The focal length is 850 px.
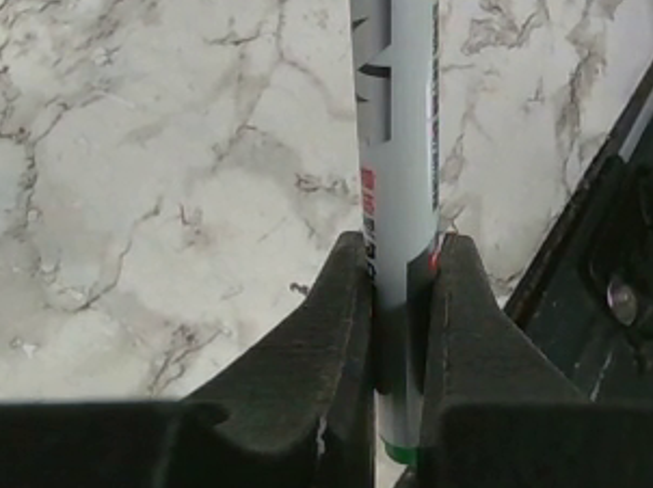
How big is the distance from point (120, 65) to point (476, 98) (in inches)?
8.43

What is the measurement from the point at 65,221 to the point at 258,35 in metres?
0.124

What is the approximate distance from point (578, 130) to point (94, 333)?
1.129 ft

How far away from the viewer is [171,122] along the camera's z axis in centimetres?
34.3

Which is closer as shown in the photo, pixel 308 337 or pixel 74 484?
pixel 74 484

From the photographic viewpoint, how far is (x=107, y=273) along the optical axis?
1.037ft

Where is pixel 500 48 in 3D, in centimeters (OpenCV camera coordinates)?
(10.5, -11.8, 49.4)

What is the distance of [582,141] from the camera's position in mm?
534

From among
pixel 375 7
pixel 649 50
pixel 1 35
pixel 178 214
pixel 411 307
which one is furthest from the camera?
pixel 649 50

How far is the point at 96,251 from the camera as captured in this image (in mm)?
315

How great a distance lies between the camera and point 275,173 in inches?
14.63

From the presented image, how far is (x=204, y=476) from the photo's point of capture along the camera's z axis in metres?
0.046

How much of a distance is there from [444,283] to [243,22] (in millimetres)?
283

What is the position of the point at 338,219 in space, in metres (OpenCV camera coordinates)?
(0.006, -0.012, 0.388)

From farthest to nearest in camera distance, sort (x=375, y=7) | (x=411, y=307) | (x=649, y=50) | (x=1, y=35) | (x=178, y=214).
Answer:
(x=649, y=50) > (x=178, y=214) > (x=1, y=35) > (x=411, y=307) > (x=375, y=7)

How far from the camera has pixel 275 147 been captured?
0.374 m

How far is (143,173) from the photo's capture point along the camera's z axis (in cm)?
33.2

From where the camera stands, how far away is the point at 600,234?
0.506 m

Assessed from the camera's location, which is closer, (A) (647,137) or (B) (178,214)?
(B) (178,214)

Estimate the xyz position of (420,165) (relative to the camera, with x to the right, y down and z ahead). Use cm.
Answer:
(1.1, -1.0, 10.2)

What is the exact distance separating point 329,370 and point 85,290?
234mm

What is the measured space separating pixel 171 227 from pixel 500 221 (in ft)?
0.653

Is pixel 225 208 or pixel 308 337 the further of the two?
pixel 225 208
